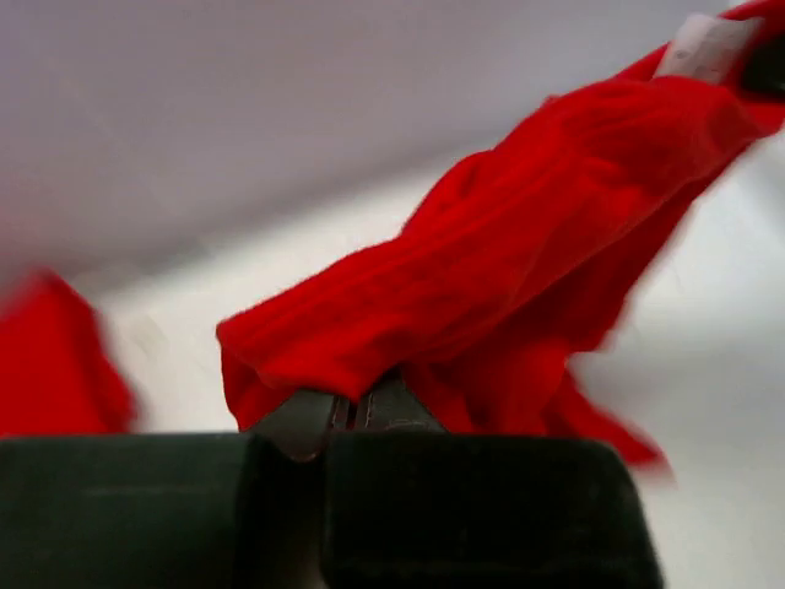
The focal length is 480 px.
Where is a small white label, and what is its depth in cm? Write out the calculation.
Pixel: (704, 49)
Edge pixels: (680, 28), (733, 64)
Size in the image = sqrt((733 - 680)^2 + (64 - 28)^2) = 64 px
Real size ≈ 2.1 cm
Distance from the camera = focal length * real size / size in the image = 480 * 2.1 / 64 = 15.8 cm
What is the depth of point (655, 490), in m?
0.384
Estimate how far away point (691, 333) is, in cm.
43.2
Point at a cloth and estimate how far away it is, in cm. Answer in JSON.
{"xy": [510, 270], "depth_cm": 11.2}
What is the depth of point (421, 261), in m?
0.107
